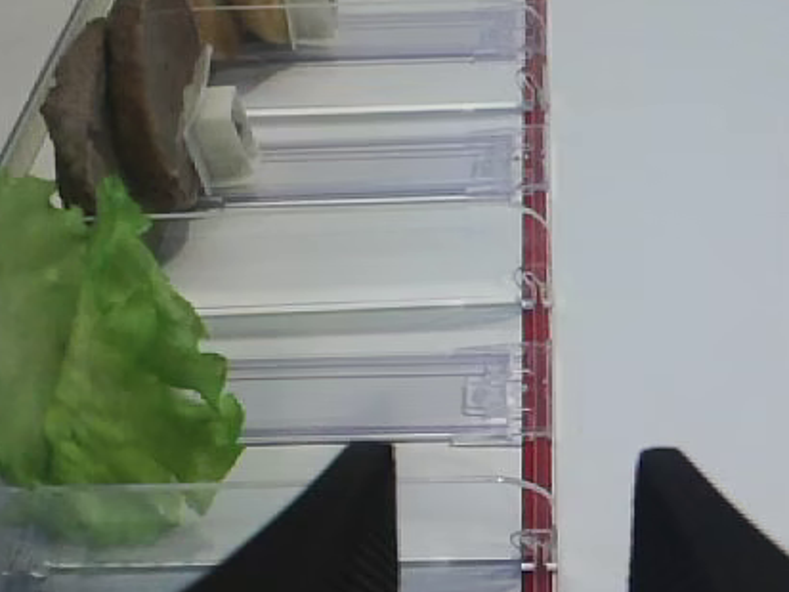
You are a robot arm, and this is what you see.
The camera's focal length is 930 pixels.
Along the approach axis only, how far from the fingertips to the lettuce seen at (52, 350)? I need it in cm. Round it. 18 cm from the fingertips.
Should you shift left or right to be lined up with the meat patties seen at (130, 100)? That's left.
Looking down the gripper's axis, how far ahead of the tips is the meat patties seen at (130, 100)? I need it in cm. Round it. Still 23 cm.
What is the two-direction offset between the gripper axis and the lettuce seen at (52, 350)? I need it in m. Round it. You'd move 0.15 m to the left and 0.06 m down.
